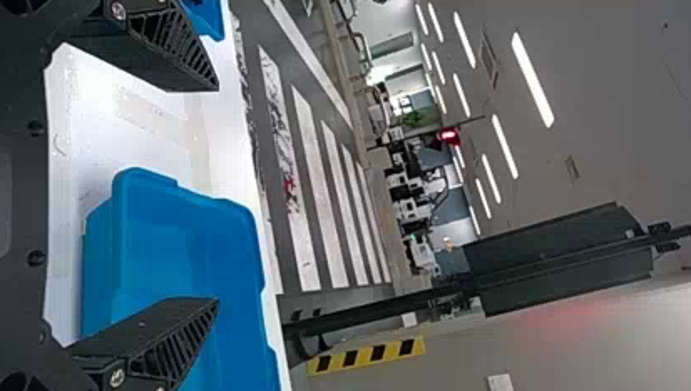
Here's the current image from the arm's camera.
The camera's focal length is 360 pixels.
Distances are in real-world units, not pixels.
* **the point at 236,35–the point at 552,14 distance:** 2.95 meters
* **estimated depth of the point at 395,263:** 7.11 meters
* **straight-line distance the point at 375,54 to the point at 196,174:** 7.81 meters
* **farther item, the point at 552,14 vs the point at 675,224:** the point at 552,14
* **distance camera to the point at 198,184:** 0.57 meters
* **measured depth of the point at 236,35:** 2.92 meters
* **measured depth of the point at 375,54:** 7.73 meters
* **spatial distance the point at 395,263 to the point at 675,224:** 4.88 meters
